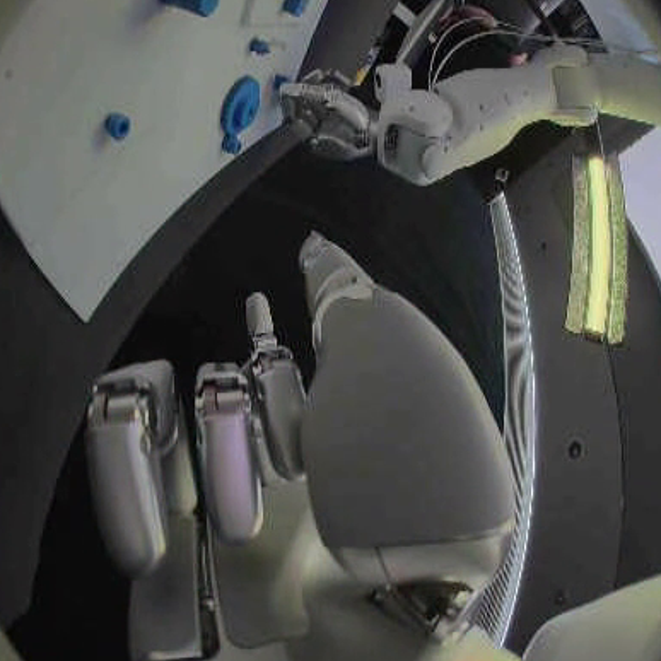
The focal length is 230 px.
Point column 508, row 318 appears at a camera distance of 1.5 meters.
Point column 205, row 152 appears at a camera distance of 0.2 meters.
Point column 503, row 354 appears at a camera distance of 1.4 meters.
Point column 122, row 298 appears at a camera distance of 0.2 meters.
Point column 503, row 183 appears at a camera distance of 2.0 meters.
Point column 508, row 386 appears at a camera distance of 1.3 meters.
Taking depth into account, point column 508, row 318 and point column 122, row 298 are 2.0 meters apart.
Measured point to point, point column 503, row 183 and point column 508, row 386 are 2.0 meters apart.
